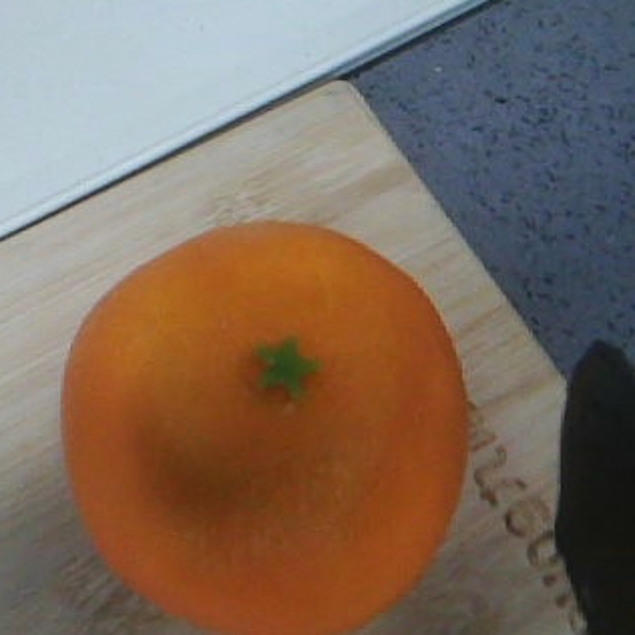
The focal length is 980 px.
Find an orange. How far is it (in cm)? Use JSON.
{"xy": [264, 402], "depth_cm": 15.6}
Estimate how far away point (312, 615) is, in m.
0.154
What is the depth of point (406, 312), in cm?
16.9
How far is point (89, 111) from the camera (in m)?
0.261
